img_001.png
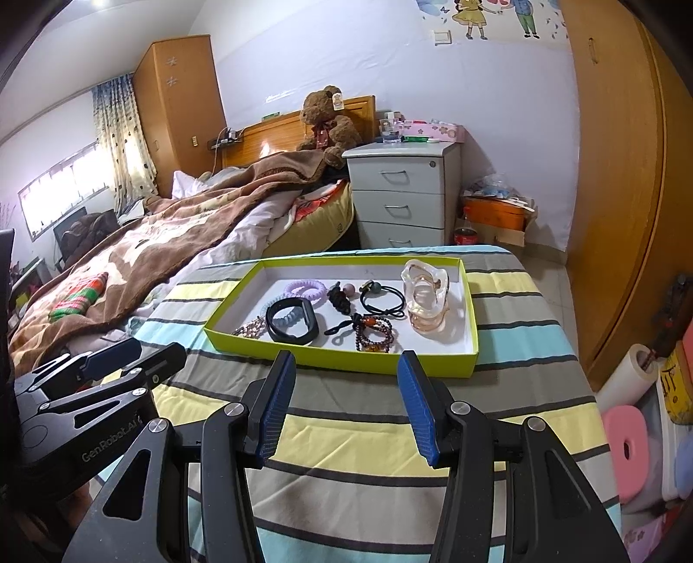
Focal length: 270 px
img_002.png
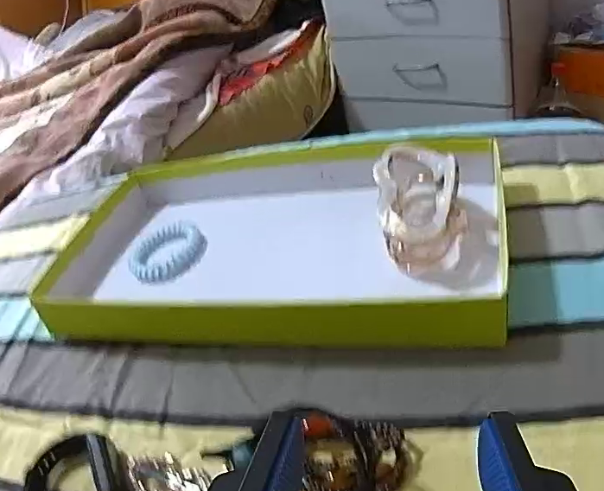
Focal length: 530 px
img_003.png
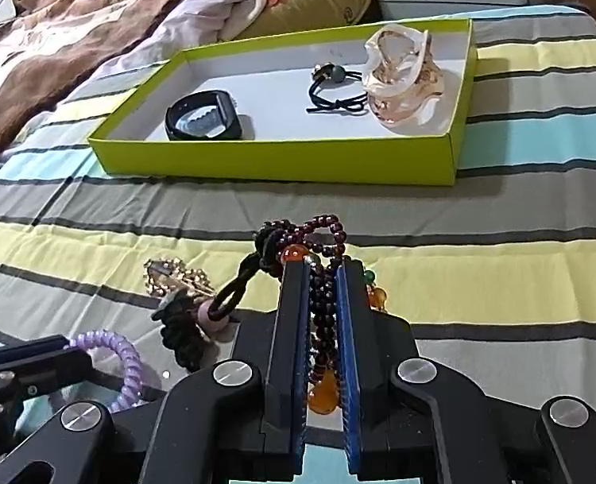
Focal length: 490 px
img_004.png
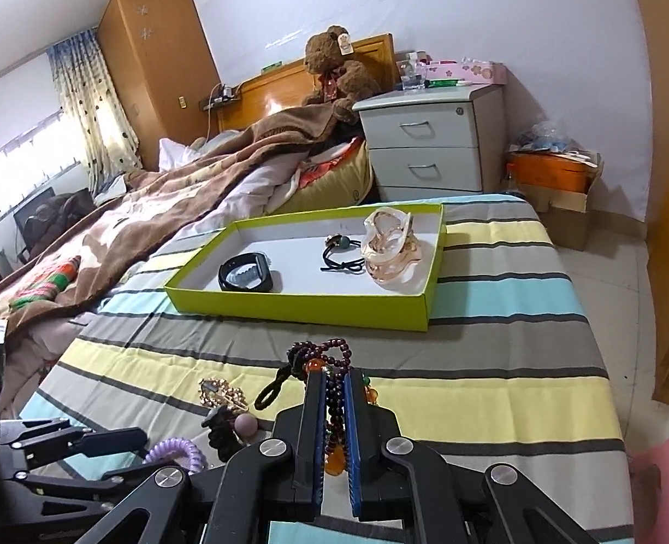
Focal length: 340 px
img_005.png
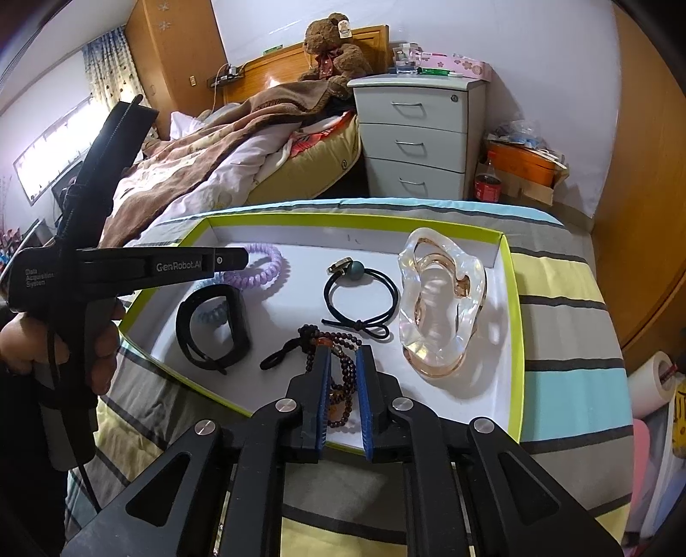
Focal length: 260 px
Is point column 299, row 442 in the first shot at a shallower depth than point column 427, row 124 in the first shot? Yes.
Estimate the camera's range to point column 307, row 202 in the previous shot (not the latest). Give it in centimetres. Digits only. 101.0
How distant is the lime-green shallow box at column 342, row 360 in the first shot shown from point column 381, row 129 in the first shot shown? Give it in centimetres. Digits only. 131.6
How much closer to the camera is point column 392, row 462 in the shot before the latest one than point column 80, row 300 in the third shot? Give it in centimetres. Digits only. 21.0
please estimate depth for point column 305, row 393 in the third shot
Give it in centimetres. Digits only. 8.4
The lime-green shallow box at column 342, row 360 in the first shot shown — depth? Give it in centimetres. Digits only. 22.4
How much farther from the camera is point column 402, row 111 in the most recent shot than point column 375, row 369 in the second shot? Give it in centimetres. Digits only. 45.1
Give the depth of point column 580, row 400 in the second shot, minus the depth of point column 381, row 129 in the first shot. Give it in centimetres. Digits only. -98.5
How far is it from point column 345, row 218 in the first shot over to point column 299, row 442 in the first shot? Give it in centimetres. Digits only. 100.1
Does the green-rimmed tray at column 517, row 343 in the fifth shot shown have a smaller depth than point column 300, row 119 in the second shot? Yes.
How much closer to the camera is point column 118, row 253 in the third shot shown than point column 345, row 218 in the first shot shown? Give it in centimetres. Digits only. 78.9
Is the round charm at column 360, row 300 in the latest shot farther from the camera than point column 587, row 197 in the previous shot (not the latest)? No.
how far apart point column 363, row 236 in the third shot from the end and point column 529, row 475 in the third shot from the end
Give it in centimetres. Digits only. 18.6
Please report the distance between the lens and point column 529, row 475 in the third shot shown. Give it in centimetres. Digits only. 6.8
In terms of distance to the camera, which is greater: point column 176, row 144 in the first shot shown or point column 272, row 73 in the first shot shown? point column 176, row 144 in the first shot shown
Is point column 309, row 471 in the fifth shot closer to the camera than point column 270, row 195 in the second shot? Yes.
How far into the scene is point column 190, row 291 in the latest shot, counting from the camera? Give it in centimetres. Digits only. 22.0
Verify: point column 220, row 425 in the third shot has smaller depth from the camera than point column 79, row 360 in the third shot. Yes.
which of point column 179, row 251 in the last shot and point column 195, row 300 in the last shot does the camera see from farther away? point column 195, row 300 in the last shot
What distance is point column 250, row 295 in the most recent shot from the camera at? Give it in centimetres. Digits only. 20.1
